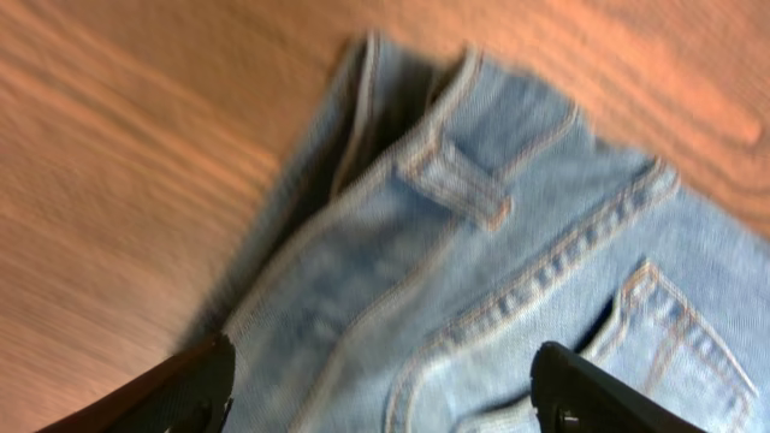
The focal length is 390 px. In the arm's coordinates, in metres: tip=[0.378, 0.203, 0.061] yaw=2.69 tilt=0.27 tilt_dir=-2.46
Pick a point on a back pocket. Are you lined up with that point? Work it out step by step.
Back pocket: pixel (656, 347)
Going straight down, the gripper lands at: (364, 264)
Gap right in the image ≈ 0.111 m
Gap up in the image ≈ -0.028 m
Image right, in the arm's axes = (cos(yaw), sin(yaw)) = (cos(2.69), sin(2.69)) = (-0.900, 0.436)
Image up, in the arm's axes = (-sin(yaw), cos(yaw)) = (-0.436, -0.900)
Move = gap right × image right + gap up × image up = 0.111 × (-0.900, 0.436) + (-0.028) × (-0.436, -0.900) = (-0.088, 0.074) m
Goal = tip + move = (0.378, 0.203) + (-0.088, 0.074) = (0.290, 0.277) m
Distance to move = √((-0.088)² + 0.074²) = 0.115 m
Lined up (within 0.02 m)? 0.115 ≥ 0.02, so no
